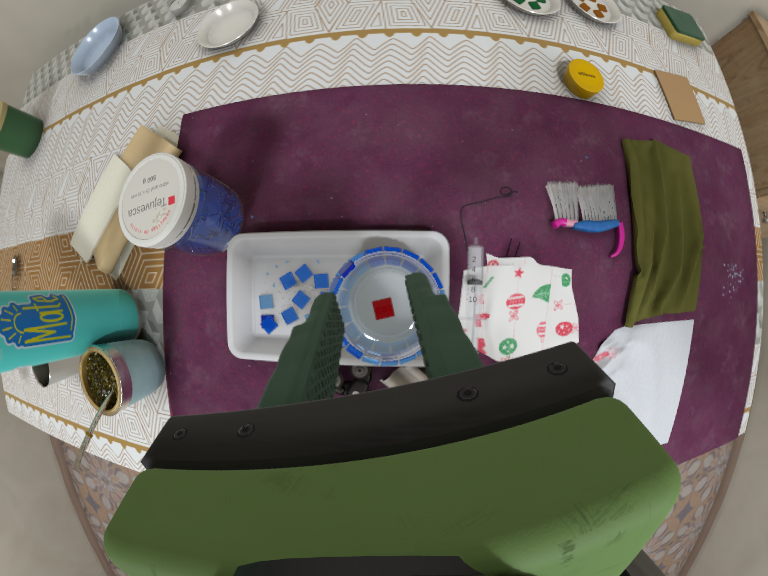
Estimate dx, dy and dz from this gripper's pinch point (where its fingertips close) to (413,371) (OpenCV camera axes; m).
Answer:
(0.035, 0.076, 0.145)

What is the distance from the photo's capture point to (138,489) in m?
0.05

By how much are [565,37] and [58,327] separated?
0.71 m

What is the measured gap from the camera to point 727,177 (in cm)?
32.3

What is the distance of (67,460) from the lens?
121.0 centimetres

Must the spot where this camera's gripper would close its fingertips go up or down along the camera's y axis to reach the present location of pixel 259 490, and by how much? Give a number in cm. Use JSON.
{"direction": "down", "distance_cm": 2.8}

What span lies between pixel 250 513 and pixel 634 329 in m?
0.44

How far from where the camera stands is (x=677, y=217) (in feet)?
1.06

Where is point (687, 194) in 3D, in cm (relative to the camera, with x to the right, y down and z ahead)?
(42.7, -13.1, 32.5)

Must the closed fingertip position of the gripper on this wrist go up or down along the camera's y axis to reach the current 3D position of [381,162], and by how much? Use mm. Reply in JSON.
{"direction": "up", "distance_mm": 144}

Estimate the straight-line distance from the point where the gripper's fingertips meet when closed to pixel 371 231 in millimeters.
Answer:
152

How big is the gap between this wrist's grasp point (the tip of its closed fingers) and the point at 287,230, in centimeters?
20.8

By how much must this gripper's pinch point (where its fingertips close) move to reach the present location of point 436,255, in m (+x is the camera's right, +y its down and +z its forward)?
(0.057, -0.040, 0.143)

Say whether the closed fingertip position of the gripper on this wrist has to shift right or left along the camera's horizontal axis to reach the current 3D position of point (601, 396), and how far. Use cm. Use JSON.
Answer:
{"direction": "right", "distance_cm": 4.9}

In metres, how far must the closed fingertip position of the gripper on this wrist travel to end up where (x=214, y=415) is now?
0.12

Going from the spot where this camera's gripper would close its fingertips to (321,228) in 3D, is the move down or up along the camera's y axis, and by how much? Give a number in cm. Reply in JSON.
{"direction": "up", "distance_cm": 7.2}

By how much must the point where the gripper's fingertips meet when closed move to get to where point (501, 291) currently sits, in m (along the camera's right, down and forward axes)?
(0.128, -0.005, 0.152)

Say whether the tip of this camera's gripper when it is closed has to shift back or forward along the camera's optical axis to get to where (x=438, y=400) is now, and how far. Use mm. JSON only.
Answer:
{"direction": "back", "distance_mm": 119}

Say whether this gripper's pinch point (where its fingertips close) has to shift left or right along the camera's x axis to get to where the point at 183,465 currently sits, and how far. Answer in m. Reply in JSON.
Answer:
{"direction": "left", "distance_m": 0.040}

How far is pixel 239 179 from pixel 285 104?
0.11 metres
